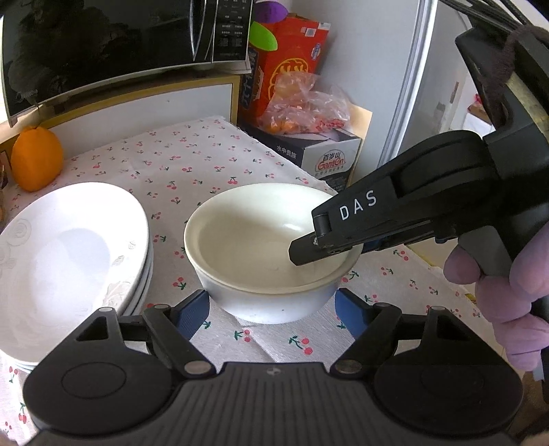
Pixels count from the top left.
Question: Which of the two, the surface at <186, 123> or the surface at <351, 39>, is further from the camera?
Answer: surface at <351, 39>

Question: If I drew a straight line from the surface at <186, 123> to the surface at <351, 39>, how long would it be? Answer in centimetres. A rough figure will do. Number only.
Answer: 57

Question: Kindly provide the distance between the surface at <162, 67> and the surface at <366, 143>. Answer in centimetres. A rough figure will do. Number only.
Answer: 62

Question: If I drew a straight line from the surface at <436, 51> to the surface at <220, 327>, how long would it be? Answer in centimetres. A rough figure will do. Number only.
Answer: 82

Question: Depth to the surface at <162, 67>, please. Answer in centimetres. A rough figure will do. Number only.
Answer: 33

